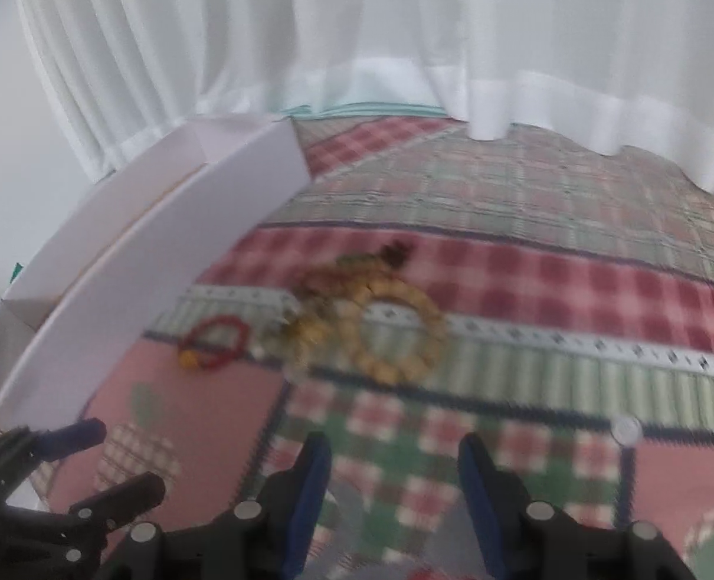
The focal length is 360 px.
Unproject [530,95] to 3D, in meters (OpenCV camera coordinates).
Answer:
(0.231, -0.286, 0.417)

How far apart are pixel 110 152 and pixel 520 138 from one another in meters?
1.079

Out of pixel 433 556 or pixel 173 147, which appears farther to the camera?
pixel 173 147

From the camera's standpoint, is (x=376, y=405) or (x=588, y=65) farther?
(x=588, y=65)

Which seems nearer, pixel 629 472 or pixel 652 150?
pixel 629 472

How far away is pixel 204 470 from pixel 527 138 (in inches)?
20.81

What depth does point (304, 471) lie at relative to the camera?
0.092m

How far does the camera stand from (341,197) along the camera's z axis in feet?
1.361

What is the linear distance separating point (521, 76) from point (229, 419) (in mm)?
526

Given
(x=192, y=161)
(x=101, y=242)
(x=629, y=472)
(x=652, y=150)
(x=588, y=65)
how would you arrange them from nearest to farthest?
(x=629, y=472), (x=588, y=65), (x=652, y=150), (x=101, y=242), (x=192, y=161)

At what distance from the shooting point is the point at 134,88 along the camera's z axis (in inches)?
25.60

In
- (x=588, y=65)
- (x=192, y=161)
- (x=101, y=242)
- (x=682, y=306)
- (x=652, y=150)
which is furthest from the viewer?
(x=192, y=161)

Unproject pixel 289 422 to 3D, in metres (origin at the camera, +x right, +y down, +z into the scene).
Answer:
(-0.050, 0.093, 0.244)

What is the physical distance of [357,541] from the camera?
179 millimetres

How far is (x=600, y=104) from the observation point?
1.125 feet

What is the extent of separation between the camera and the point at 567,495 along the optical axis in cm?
16.3

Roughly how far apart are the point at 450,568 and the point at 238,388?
20.5cm

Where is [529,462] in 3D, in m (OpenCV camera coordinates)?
(0.105, 0.103, 0.184)

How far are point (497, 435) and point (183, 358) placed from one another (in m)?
0.267

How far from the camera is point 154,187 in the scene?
56.4 centimetres

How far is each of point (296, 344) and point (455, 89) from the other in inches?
17.24

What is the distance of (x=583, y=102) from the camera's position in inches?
14.30

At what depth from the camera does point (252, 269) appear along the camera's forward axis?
1.206 ft
